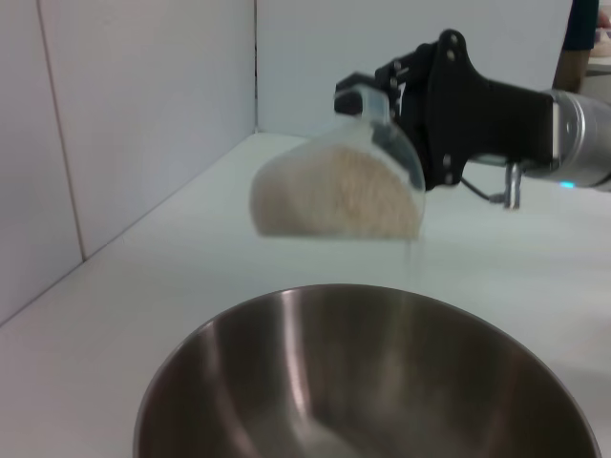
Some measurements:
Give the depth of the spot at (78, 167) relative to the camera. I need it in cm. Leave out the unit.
52.6
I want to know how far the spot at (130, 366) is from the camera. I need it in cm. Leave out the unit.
44.1
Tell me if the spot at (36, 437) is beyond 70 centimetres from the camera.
Nope
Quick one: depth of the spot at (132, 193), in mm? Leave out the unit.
610
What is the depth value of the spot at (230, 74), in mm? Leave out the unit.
764
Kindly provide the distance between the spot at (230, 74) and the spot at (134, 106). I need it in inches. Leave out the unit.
8.3
